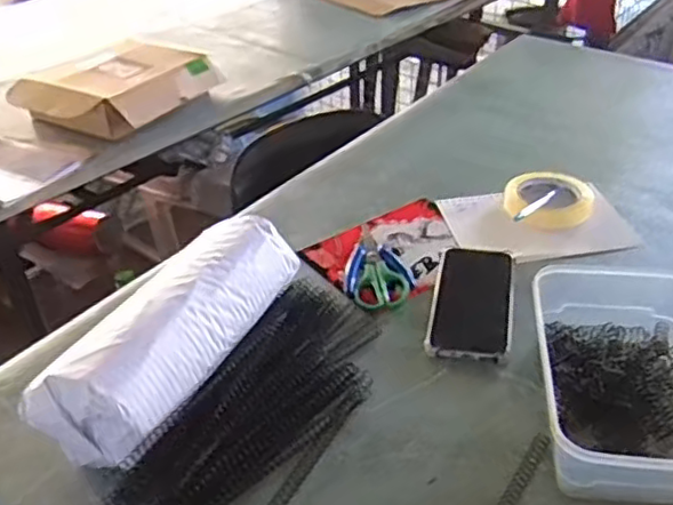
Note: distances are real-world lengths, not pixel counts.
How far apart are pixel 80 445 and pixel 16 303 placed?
0.853 metres

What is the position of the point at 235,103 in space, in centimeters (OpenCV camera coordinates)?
(-20.8, -31.2, 154.9)

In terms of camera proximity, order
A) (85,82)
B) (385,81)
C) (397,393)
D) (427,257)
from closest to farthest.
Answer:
(397,393), (427,257), (85,82), (385,81)

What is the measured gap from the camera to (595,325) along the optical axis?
67.0 centimetres

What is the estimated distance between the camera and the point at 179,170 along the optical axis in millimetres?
1553

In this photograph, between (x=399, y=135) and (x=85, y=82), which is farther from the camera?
(x=85, y=82)

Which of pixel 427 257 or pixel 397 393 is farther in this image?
pixel 427 257

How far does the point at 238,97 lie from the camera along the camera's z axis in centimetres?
154.8

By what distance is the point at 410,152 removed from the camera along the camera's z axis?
1.027 m

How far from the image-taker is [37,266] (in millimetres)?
1821

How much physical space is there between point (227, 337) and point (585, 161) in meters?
0.615

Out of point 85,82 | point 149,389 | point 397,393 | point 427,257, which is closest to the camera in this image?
point 149,389

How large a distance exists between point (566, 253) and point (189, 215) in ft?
3.788

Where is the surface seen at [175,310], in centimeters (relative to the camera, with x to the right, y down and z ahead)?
(-12.9, 4.7, 58.8)

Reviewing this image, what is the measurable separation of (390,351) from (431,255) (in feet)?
0.559

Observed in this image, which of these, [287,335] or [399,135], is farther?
[399,135]

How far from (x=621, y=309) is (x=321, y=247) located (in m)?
0.338

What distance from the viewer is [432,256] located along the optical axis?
0.800 meters

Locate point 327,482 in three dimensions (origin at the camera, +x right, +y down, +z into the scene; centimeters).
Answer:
(-0.7, 18.1, 55.5)

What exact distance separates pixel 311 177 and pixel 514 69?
45.4 cm

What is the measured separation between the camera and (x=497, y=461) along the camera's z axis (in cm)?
56.7

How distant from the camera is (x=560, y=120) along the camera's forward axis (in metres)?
1.069

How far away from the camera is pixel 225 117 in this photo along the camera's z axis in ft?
5.088
